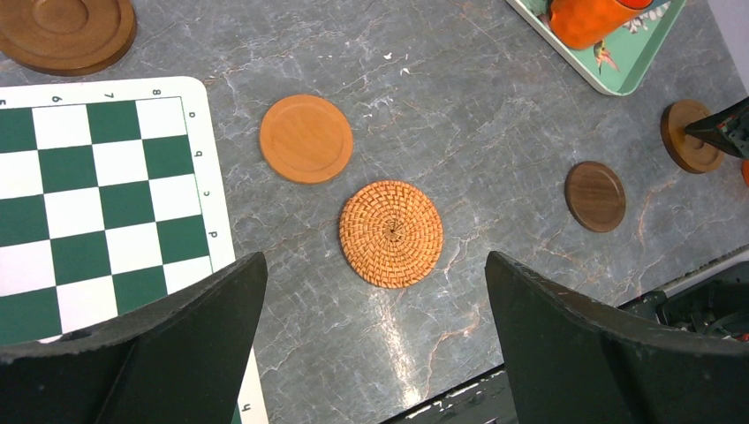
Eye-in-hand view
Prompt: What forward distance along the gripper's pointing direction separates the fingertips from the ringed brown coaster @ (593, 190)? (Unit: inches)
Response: Something like 9.3 in.

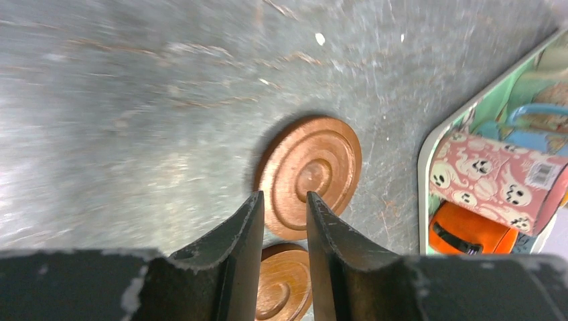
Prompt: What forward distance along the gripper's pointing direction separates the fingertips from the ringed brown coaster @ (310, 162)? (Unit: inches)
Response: Something like 2.7 in.

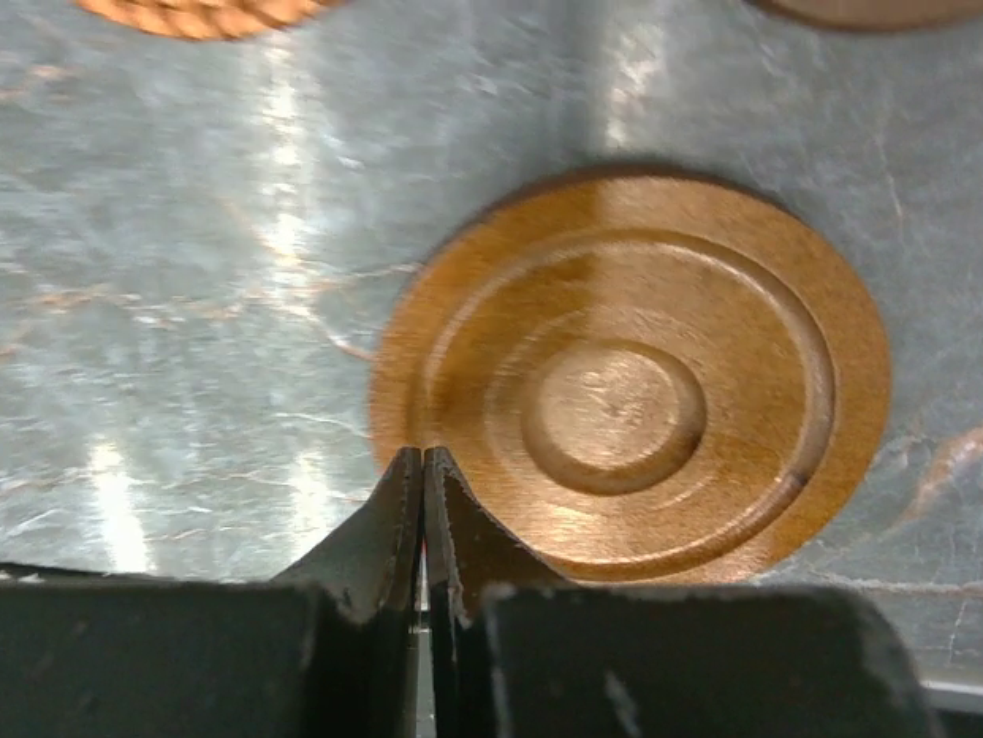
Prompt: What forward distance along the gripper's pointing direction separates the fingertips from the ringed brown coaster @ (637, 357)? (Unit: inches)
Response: Something like 0.6 in.

